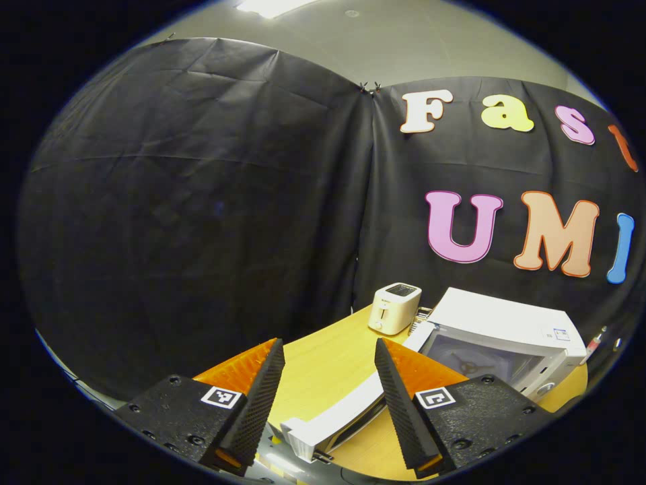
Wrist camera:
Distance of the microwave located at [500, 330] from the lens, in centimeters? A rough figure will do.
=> Its depth is about 26 centimeters.
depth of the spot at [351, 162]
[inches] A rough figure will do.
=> That's 36 inches.
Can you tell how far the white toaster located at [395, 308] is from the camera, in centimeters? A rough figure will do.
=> 62 centimeters.
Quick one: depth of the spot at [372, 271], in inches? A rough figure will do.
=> About 37 inches from the camera.
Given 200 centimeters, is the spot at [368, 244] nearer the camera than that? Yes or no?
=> Yes.
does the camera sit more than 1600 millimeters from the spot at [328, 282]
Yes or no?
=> No.
